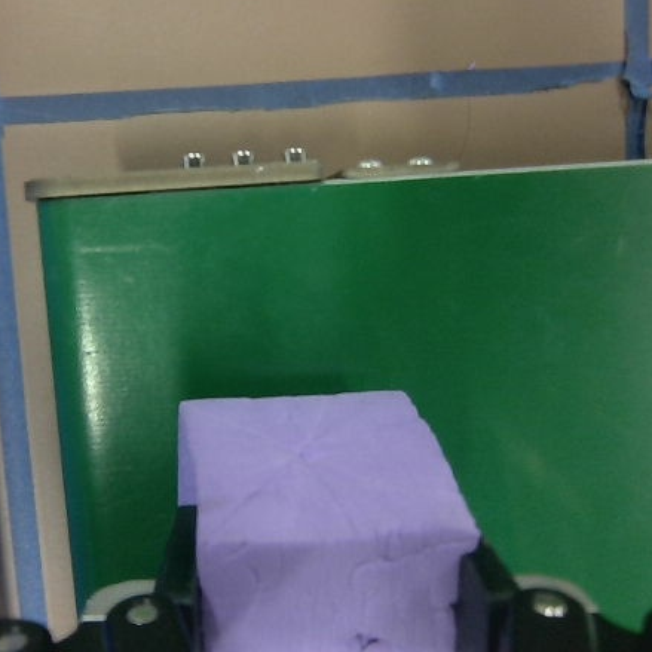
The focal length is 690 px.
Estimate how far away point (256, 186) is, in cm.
19.0
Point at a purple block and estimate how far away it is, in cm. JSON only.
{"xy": [339, 529], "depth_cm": 13.5}
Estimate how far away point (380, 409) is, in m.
0.18
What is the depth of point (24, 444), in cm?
25.5
